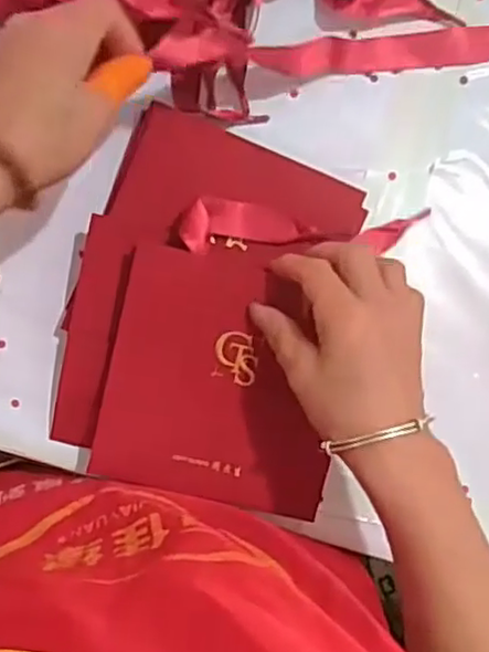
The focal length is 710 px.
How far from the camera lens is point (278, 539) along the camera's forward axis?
0.373 m

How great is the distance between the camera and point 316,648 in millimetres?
230

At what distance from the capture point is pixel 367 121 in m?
0.461

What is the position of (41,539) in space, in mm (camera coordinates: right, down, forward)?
(-107, 113, 364)

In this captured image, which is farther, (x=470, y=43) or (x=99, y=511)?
(x=470, y=43)

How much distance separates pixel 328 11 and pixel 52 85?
207 mm

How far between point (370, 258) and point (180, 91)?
165mm

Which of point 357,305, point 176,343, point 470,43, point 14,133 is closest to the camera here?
point 14,133

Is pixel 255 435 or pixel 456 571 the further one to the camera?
pixel 255 435

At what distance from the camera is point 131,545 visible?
0.336m

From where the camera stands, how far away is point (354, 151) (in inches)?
18.06

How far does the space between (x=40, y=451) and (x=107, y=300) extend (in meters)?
0.105

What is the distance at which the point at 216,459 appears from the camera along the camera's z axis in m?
0.415

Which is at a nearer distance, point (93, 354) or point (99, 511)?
point (99, 511)

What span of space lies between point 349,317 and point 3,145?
176 mm

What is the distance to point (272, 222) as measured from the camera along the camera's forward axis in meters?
0.422

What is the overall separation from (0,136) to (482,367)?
1.015 feet

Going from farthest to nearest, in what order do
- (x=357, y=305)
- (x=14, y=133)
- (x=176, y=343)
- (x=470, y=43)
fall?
(x=470, y=43) > (x=176, y=343) > (x=357, y=305) > (x=14, y=133)

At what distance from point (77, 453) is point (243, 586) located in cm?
19.7

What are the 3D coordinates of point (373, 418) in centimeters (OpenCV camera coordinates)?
(6.3, 4.5, 34.2)

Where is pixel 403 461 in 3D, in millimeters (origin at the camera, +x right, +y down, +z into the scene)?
(76, 65, 336)

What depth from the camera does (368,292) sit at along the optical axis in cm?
36.2

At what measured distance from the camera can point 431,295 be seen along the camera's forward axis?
0.448 meters
